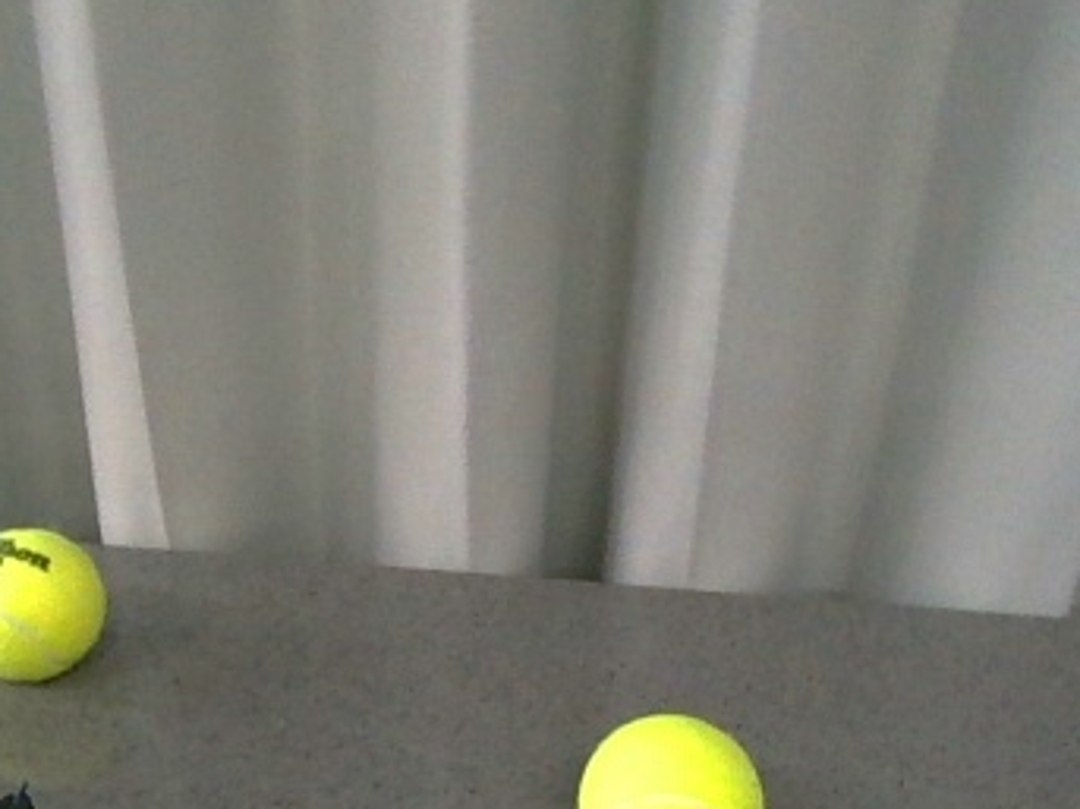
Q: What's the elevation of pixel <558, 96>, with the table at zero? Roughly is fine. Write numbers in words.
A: Twenty-four centimetres.
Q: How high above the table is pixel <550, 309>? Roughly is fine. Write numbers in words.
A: Fifteen centimetres.
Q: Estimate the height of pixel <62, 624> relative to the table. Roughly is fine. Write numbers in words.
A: Four centimetres.
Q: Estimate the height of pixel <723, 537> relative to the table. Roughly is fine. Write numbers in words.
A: Three centimetres.
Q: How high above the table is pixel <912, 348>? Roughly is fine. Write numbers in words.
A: Thirteen centimetres.
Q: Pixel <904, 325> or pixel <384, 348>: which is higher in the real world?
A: Pixel <904, 325>.
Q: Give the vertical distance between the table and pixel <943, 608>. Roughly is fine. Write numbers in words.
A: Zero centimetres.
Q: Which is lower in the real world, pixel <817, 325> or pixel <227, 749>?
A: Pixel <227, 749>.
